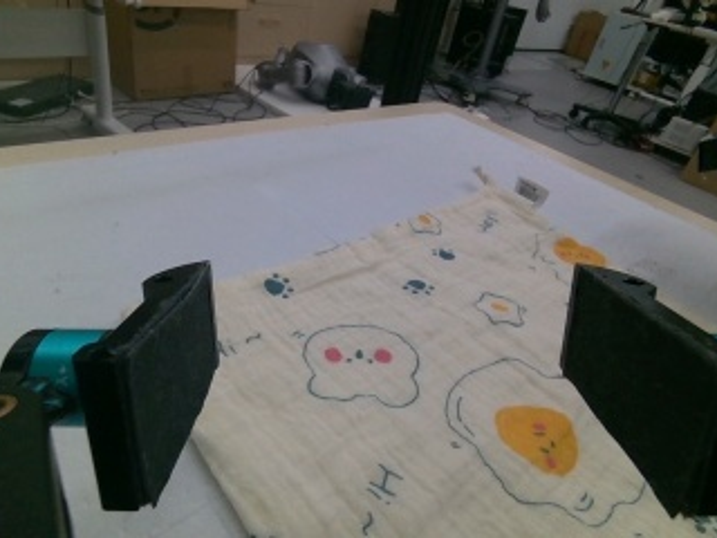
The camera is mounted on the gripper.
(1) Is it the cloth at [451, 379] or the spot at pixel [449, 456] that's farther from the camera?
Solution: cloth at [451, 379]
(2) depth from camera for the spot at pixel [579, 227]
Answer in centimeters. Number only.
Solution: 38.9
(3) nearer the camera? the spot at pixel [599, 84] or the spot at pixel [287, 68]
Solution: spot at pixel [287, 68]
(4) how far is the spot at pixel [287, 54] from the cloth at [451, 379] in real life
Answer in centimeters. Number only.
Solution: 254.9
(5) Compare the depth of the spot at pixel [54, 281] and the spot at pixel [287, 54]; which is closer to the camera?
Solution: spot at pixel [54, 281]
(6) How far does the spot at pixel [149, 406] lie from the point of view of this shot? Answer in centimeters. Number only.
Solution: 6.9
